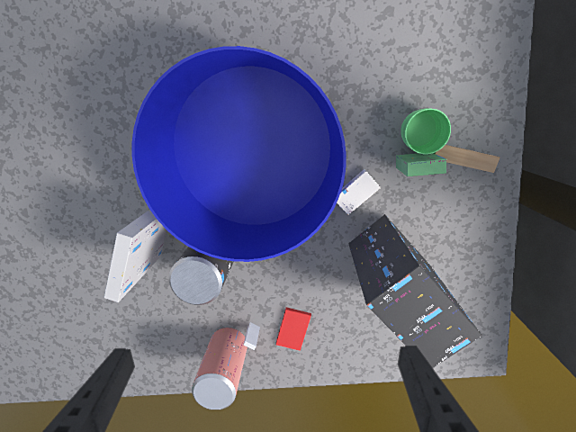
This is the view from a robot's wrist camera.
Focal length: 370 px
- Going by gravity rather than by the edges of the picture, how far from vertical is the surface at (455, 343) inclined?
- around 90 deg
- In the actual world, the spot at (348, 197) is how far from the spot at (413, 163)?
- around 108 mm
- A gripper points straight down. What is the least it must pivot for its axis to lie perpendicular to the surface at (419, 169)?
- around 0 deg
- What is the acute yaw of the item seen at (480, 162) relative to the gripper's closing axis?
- around 13 deg
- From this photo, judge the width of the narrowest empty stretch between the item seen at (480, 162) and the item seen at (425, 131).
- around 12 mm
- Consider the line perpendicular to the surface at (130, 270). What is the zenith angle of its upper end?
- around 90 deg
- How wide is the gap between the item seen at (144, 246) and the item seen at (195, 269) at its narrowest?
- around 45 mm
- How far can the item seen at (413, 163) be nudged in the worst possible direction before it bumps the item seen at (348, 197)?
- around 35 mm
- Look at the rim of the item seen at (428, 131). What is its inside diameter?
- around 56 mm
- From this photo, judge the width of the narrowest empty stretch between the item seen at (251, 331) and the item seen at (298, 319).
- around 34 mm
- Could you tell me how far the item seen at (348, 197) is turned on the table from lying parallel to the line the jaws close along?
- around 43 deg
